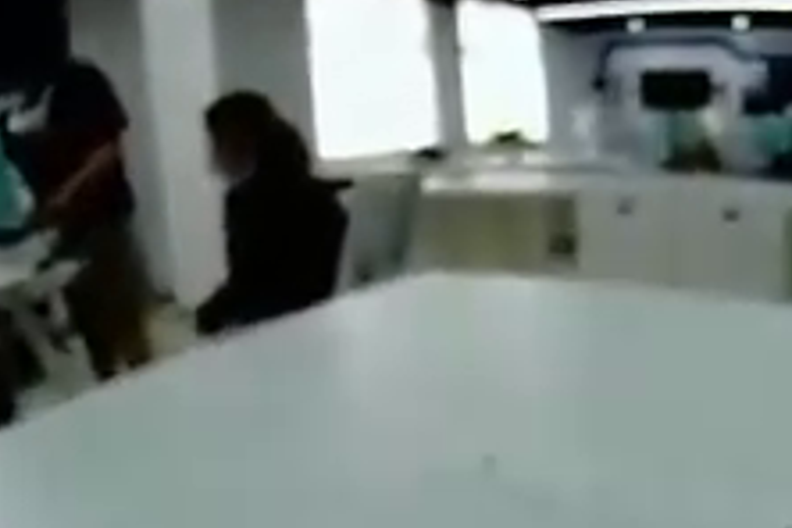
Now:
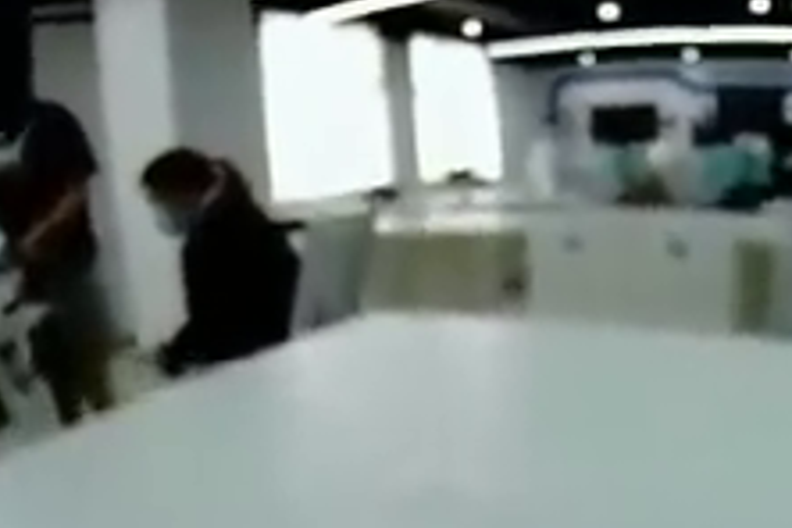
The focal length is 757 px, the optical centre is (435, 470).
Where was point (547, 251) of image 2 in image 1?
[597, 216]
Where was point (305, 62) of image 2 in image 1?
[351, 22]
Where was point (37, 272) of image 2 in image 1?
[73, 228]
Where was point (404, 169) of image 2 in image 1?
[451, 130]
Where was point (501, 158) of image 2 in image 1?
[549, 121]
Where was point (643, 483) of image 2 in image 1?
[707, 470]
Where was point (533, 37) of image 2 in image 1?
[582, 1]
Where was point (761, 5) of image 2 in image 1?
out of view
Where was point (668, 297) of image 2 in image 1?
[721, 267]
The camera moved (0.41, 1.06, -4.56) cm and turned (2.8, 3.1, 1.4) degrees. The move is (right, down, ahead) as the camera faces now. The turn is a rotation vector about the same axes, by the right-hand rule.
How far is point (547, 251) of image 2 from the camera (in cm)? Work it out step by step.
Same point in image 1: (597, 216)
Lens distortion: too large to triangulate
Depth by eye ≈ 271.2 cm
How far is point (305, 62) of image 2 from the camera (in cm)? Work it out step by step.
Same point in image 1: (351, 22)
Lens distortion: too large to triangulate
Depth by eye ≈ 465.5 cm
